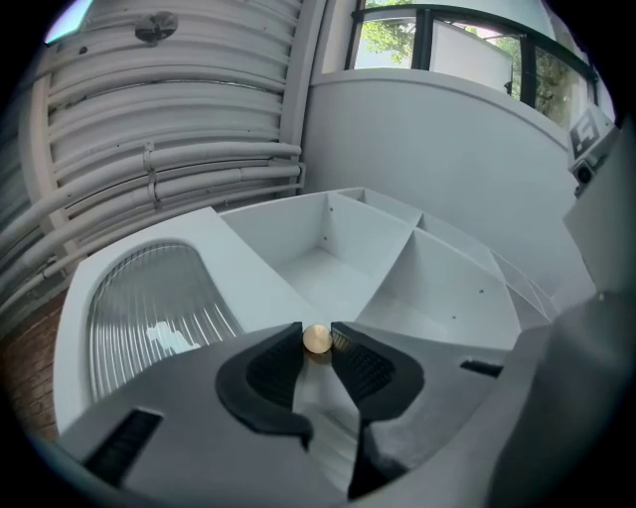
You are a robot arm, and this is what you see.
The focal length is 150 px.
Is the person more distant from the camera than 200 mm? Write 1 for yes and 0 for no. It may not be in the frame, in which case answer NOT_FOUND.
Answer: NOT_FOUND
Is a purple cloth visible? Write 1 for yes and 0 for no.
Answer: 0
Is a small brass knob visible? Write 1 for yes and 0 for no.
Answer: 1
